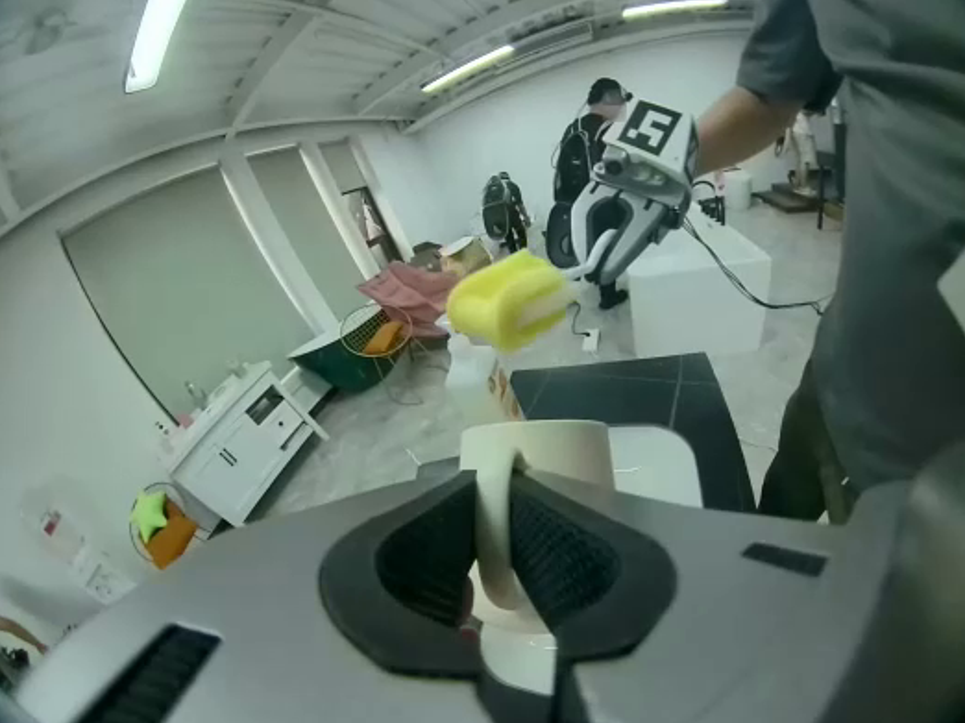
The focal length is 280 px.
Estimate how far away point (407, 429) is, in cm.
185.3
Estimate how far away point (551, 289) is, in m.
0.169
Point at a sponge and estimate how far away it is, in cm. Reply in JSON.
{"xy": [514, 300], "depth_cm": 15.1}
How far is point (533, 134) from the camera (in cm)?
364.2
